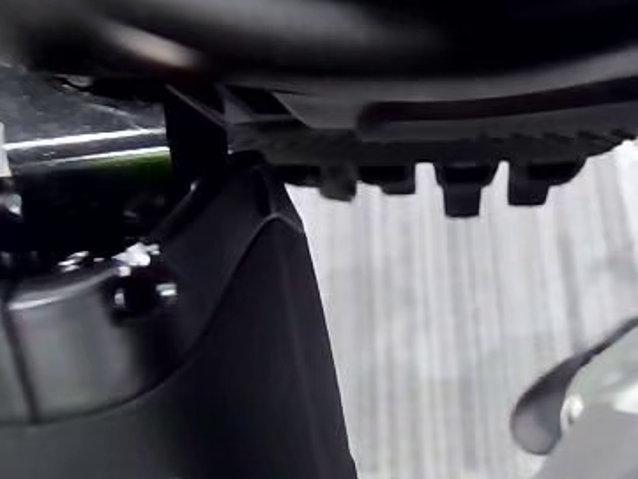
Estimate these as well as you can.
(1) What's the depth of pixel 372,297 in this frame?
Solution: The camera sees pixel 372,297 at a depth of 621 mm.
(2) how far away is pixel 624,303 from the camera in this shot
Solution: The distance from the camera to pixel 624,303 is 558 mm.
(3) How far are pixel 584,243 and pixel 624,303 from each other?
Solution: The direct distance between pixel 584,243 and pixel 624,303 works out to 78 mm.
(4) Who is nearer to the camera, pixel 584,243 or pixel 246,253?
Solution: In the comparison between pixel 584,243 and pixel 246,253, the closer to the camera is pixel 246,253.
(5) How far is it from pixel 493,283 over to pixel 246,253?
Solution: The segment joining pixel 493,283 and pixel 246,253 has a length of 570 mm.
